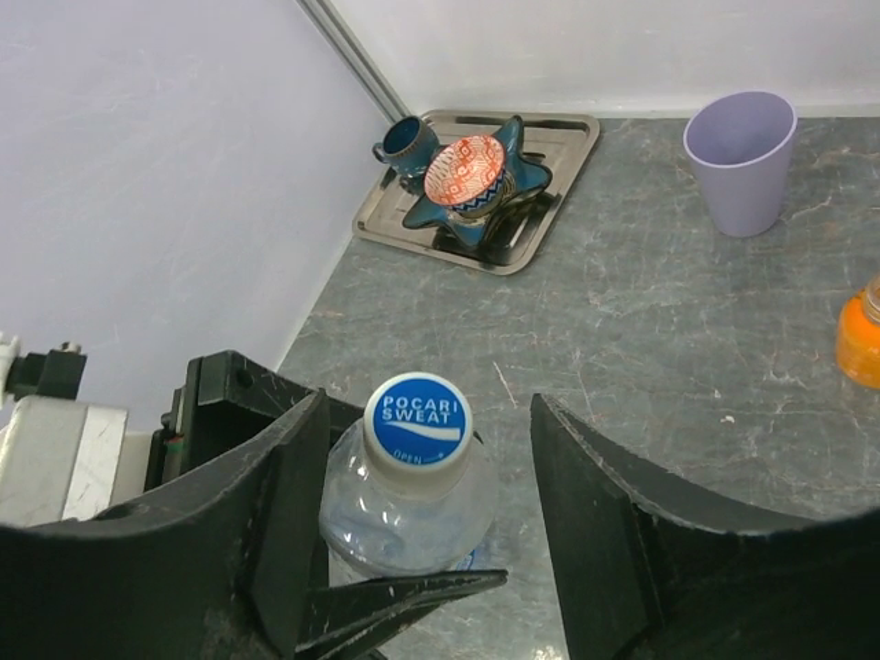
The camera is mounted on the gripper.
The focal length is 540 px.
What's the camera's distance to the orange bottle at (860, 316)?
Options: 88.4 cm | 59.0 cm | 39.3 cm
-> 39.3 cm
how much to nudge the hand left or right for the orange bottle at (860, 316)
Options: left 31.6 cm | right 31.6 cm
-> right 31.6 cm
